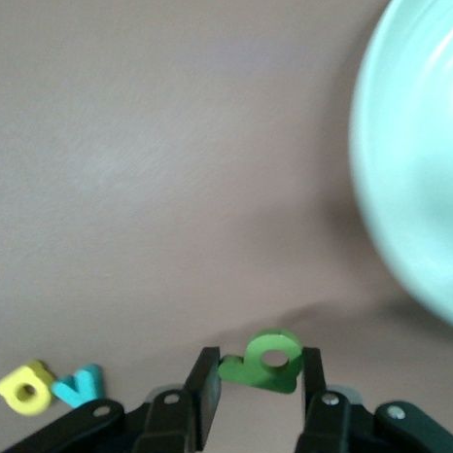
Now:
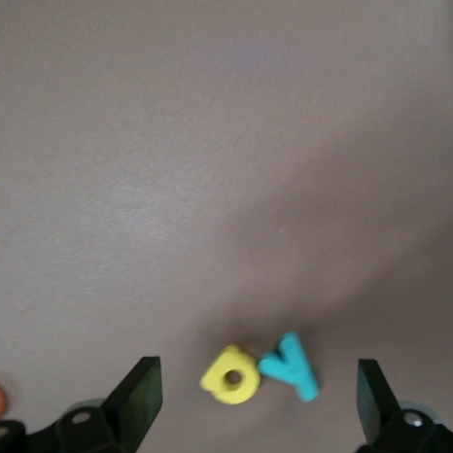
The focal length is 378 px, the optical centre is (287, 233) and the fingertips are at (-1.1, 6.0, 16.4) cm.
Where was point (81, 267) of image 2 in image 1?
out of view
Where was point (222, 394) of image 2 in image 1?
[13, 402]
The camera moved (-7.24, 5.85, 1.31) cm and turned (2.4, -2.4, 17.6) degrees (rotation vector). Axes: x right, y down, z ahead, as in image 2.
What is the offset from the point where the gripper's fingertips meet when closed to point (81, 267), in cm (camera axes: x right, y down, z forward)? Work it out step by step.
Match in image 1: out of view, so can't triangulate
Estimated depth ≈ 19.2 cm
Right of the camera = (x − centre x) × depth ÷ focal length = (81 − 287) × 19.2 ÷ 378 = -10.5 cm
Down from the camera = (y − centre y) × depth ÷ focal length = (267 − 233) × 19.2 ÷ 378 = 1.7 cm
Offset = (right, down, depth) − fingertips = (-10.5, 1.7, 19.2) − (-1.1, 6.0, 16.4) = (-9.4, -4.3, 2.8) cm
Between the fingers? no
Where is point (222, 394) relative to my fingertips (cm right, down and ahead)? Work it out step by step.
Match in image 1: (13, 402)
Lens distortion: small
With the camera's turn undone = (13, 402) rotated by (-2.4, 2.4, -17.6) degrees = (95, 490)
Disparity in x = 95 − 222 = -127 px
Pixels from centre = 95 − 287 = -192 px
Depth = (focal length × move right − pixels from centre × move ahead) ÷ disparity = (378 × (-7.24) − (-192) × 1.31) ÷ (-127) = (-2736.72 − (-251.52)) ÷ (-127) = -2485.2 ÷ (-127) = 19.6 cm
Right of the camera = (x − centre x) × depth ÷ focal length = (222 − 287) × 19.6 ÷ 378 = -3.4 cm
Down from the camera = (y − centre y) × depth ÷ focal length = (394 − 233) × 19.6 ÷ 378 = 8.3 cm
Offset = (right, down, depth) − fingertips = (-3.4, 8.3, 19.6) − (-1.1, 6.0, 16.4) = (-2.3, 2.3, 3.2) cm
Between the fingers? no
